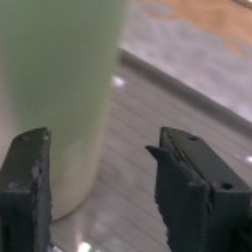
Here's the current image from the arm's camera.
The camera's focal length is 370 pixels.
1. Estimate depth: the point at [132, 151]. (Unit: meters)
0.23
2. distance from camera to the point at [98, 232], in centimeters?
20
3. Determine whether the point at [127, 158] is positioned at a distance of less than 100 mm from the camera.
No
